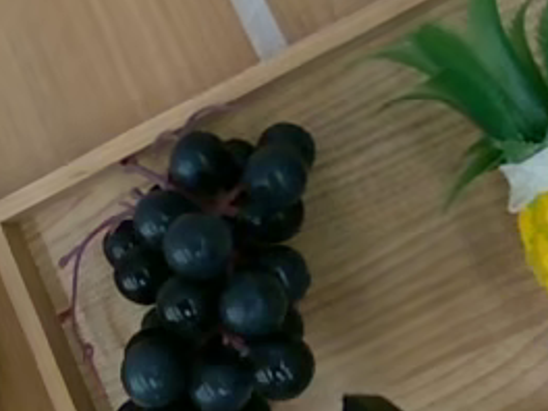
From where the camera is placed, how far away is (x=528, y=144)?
0.764 feet

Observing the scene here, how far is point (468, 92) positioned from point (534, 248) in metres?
0.050

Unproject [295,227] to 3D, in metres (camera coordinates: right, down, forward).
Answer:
(0.007, 0.007, 0.275)

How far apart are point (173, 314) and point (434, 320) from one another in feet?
0.313

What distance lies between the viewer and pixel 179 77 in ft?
1.048

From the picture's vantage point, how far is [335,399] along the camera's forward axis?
0.295 meters

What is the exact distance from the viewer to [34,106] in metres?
0.333

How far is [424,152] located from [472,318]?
6.0 cm

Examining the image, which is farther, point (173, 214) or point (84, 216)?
point (84, 216)

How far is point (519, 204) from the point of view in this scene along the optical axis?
9.73 inches

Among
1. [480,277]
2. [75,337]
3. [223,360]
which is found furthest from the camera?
[75,337]

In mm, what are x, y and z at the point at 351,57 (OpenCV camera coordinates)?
(28, -54, 296)

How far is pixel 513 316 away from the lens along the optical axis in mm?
284

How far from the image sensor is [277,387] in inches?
9.69

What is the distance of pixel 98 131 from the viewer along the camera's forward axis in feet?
1.070

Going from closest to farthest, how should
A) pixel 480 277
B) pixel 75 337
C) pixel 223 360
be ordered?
pixel 223 360, pixel 480 277, pixel 75 337

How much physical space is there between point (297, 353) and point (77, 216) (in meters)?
0.118

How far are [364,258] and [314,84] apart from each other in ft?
0.218

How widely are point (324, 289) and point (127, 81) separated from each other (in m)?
0.115

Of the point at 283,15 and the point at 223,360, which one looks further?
the point at 283,15

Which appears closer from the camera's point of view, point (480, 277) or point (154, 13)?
point (480, 277)

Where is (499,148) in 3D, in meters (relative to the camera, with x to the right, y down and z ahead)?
(0.066, -0.017, 0.244)

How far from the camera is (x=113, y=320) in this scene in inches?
12.35
